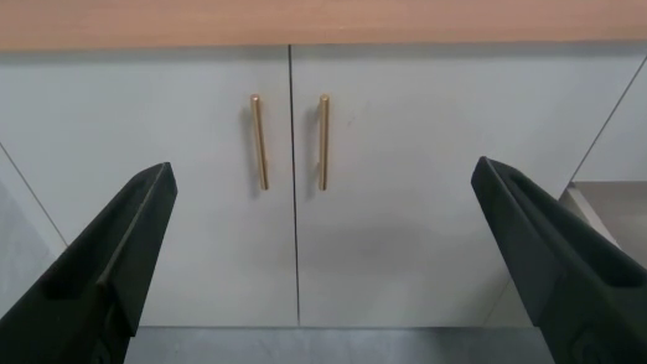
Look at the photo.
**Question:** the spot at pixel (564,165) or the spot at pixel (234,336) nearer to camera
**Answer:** the spot at pixel (564,165)

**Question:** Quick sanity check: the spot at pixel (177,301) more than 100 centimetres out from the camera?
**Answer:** no

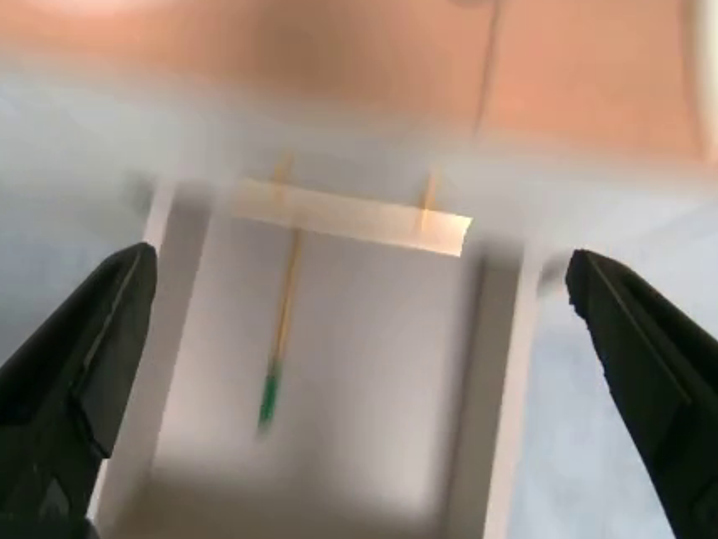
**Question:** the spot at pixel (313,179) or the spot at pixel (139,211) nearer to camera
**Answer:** the spot at pixel (313,179)

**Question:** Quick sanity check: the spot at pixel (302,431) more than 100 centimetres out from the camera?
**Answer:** no

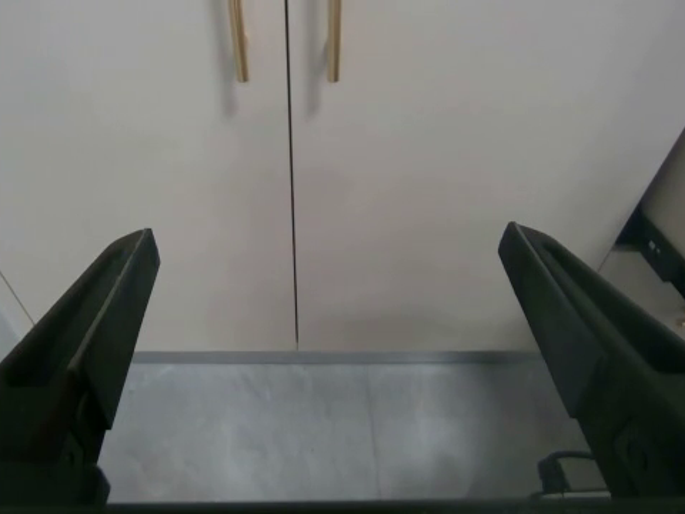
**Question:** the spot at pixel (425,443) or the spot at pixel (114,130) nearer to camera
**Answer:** the spot at pixel (114,130)

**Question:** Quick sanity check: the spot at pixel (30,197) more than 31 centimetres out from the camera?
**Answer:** yes

